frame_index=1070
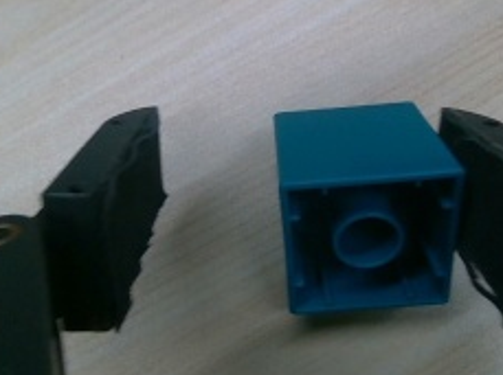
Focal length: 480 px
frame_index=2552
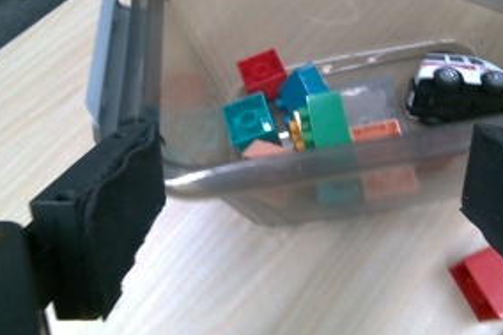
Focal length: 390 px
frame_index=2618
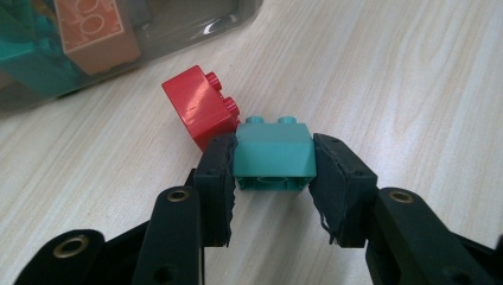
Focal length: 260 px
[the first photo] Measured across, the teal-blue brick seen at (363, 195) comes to 3 centimeters.
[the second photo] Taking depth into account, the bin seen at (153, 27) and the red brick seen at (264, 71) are 12 centimeters apart.
